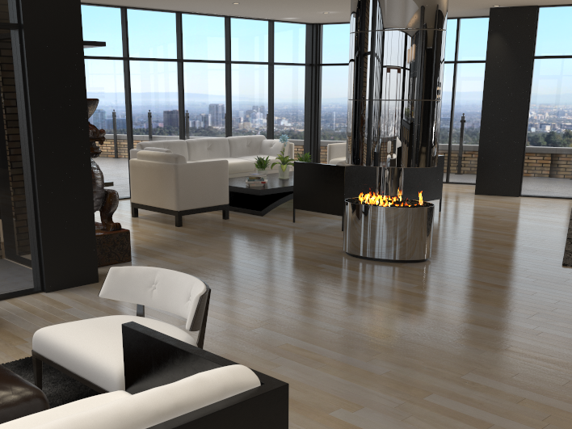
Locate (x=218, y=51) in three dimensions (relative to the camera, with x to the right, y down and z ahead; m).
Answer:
(-1.10, -2.62, 11.86)

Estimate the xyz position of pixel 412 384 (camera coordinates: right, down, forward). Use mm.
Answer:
(700, 941, 3897)

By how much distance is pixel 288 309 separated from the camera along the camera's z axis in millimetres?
5265

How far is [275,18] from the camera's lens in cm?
1231

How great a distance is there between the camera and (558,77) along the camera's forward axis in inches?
427

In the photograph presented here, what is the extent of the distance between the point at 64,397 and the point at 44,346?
0.39 meters

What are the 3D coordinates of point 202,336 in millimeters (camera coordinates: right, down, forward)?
(-404, 589, 3399)

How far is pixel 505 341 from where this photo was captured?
4.63 metres

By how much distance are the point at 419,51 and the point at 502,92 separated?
16.6 feet

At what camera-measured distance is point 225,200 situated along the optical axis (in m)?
9.03

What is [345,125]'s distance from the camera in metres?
13.4

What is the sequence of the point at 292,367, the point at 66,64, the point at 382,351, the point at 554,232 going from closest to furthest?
the point at 292,367 → the point at 382,351 → the point at 66,64 → the point at 554,232

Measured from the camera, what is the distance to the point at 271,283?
19.7ft

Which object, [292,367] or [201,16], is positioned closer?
[292,367]

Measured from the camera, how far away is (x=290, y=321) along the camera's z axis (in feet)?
16.3

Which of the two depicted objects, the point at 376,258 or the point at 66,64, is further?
the point at 376,258

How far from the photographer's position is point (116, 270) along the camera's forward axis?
12.2ft

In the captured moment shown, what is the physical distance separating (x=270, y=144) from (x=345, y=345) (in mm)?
7858

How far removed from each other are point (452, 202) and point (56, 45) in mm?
6671

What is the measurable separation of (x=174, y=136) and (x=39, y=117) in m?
5.95

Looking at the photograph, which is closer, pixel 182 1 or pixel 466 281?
pixel 466 281

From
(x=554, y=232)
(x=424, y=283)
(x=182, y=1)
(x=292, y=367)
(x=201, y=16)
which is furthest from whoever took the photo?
(x=201, y=16)

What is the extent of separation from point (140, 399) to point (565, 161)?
10.3m
